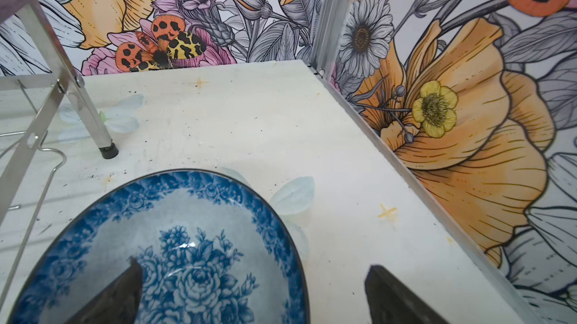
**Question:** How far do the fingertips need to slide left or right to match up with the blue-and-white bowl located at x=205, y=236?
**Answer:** left 0.030m

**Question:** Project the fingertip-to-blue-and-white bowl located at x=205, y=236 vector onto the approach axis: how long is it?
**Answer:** around 0.045m

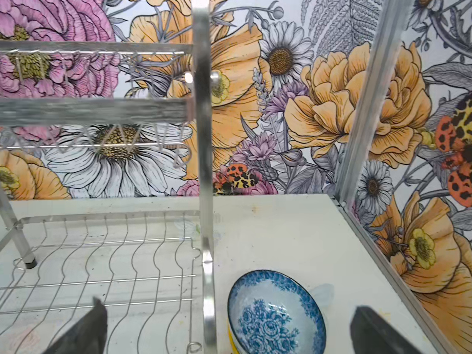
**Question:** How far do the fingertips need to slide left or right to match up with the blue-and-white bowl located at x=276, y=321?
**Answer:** right 0.065m

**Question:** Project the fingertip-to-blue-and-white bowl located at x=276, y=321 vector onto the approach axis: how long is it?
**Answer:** around 0.161m

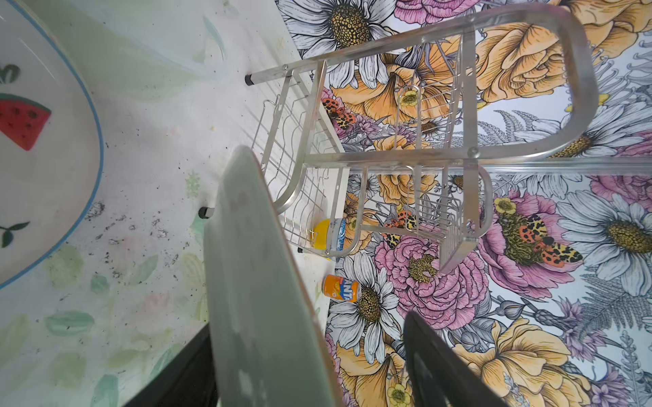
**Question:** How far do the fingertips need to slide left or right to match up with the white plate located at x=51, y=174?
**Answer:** left 0.205m

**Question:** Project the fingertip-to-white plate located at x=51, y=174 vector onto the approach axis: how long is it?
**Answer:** around 0.107m

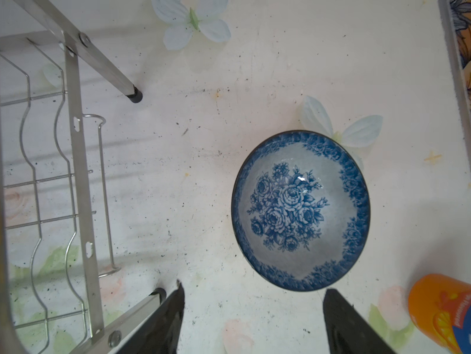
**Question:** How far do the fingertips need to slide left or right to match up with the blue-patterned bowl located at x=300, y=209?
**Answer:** right 0.049m

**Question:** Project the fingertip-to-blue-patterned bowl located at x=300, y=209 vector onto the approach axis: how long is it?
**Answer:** around 0.110m

